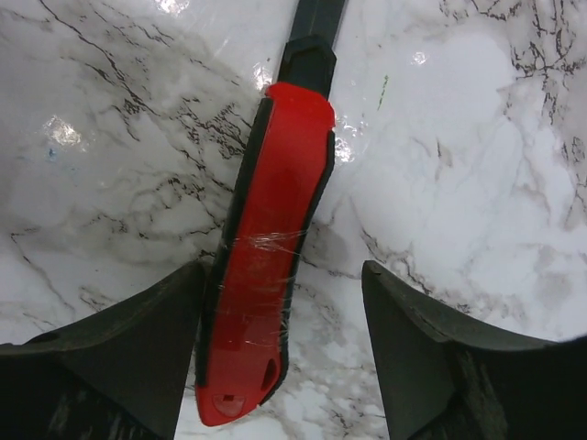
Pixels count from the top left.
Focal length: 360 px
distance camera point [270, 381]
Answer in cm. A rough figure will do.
15
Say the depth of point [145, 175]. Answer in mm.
137
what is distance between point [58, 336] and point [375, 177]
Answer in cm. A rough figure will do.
13
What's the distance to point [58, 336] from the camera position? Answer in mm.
75
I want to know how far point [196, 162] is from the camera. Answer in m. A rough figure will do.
0.14
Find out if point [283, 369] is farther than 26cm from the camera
No.
